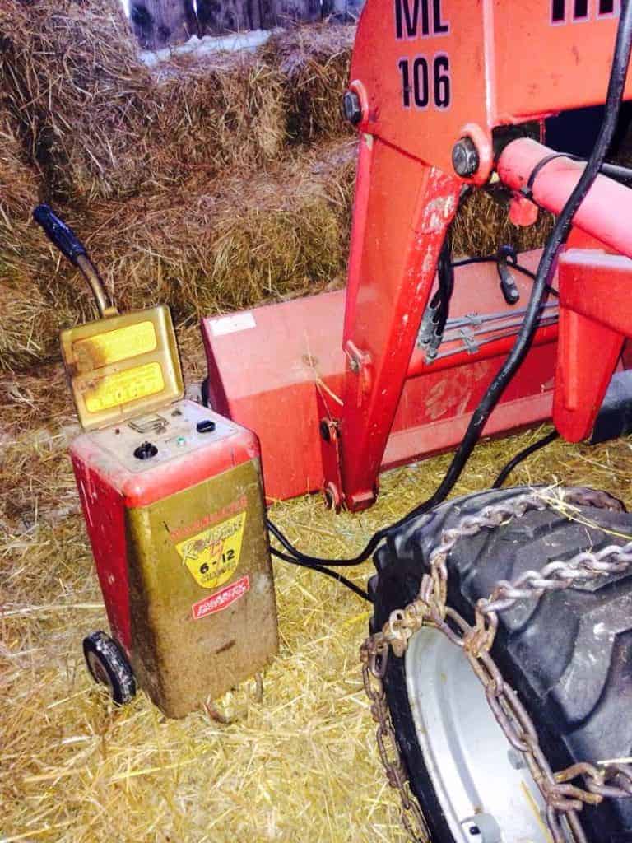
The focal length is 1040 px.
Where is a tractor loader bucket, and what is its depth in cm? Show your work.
Pixel: (313, 362)
Edges: (209, 398), (553, 352)
Size in pixels = sqrt((553 - 209)^2 + (398 - 352)^2) = 347 px
Real size ≈ 120.0 cm
Distance = focal length * real size / size in pixels = 1040 * 120.0 / 347 = 359.7 cm
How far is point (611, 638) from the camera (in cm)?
209.3
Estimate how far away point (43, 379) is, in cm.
499.1
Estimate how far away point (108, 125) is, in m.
5.063
